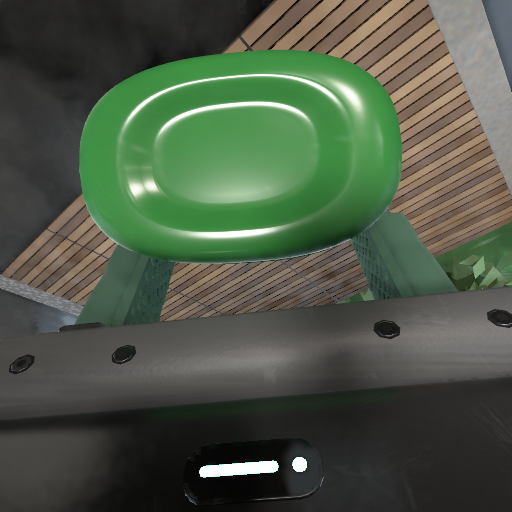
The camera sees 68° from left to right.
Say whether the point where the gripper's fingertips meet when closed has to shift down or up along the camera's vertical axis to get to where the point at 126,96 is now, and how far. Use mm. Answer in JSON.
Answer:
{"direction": "up", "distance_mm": 19}

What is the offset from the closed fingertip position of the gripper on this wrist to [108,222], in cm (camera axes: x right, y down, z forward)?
(-3.6, 1.0, -7.4)

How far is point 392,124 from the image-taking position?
3.31 inches

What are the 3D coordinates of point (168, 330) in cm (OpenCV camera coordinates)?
(-1.8, 1.5, 7.7)

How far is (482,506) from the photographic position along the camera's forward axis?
0.045 m

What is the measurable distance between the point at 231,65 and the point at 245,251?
42 millimetres

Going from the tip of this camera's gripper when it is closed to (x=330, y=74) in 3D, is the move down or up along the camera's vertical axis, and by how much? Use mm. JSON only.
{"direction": "up", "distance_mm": 22}

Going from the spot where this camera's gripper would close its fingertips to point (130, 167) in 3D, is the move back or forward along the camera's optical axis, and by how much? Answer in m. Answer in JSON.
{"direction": "back", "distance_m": 0.074}

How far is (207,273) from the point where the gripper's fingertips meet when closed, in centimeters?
21.0

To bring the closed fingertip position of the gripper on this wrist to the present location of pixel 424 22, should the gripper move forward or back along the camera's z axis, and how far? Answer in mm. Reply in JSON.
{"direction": "forward", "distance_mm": 42}

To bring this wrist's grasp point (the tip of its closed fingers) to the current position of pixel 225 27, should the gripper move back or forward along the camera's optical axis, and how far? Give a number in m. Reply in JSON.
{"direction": "forward", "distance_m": 0.039}

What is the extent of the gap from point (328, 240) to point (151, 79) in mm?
55

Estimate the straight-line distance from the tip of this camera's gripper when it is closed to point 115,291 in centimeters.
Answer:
7.3

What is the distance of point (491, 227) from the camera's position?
34.5 cm

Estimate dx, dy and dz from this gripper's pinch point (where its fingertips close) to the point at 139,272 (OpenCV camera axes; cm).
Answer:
(-3.8, 2.3, -4.3)

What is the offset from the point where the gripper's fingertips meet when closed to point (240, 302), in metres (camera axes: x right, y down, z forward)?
(-0.018, 0.068, 0.247)

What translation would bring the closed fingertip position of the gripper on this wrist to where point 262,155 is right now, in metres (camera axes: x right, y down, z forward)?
(0.000, -0.005, -0.075)

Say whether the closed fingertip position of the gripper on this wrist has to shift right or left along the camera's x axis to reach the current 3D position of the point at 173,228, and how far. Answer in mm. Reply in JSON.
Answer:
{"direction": "left", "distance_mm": 20}

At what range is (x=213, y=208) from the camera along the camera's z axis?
8.9 cm

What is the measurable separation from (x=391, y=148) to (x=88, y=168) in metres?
0.070
